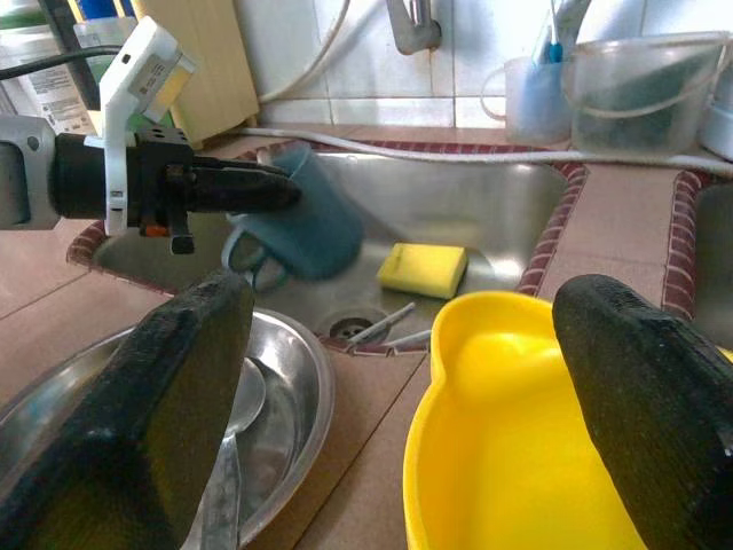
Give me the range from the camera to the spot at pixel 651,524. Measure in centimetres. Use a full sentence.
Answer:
The spot at pixel 651,524 appears at a camera distance of 6.9 centimetres.
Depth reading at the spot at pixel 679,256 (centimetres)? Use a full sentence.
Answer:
The distance between the camera and the spot at pixel 679,256 comes out to 28.1 centimetres.
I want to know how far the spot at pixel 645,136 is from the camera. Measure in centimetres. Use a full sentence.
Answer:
Along the camera's viewing axis, the spot at pixel 645,136 is 38.3 centimetres out.
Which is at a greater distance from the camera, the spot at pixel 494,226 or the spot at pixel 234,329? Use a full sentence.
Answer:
Of the spot at pixel 494,226 and the spot at pixel 234,329, the one sitting further away is the spot at pixel 494,226.
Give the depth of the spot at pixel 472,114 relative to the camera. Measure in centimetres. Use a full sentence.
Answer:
The estimated depth of the spot at pixel 472,114 from the camera is 56.8 centimetres.
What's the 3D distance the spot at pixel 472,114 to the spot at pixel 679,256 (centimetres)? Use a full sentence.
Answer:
Taking depth into account, the spot at pixel 472,114 and the spot at pixel 679,256 are 34.6 centimetres apart.
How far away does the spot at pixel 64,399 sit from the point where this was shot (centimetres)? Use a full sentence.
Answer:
In this image, the depth of the spot at pixel 64,399 is roughly 22.1 centimetres.
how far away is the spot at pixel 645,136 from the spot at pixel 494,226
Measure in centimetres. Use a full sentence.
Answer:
The spot at pixel 494,226 and the spot at pixel 645,136 sit about 17.6 centimetres from each other.
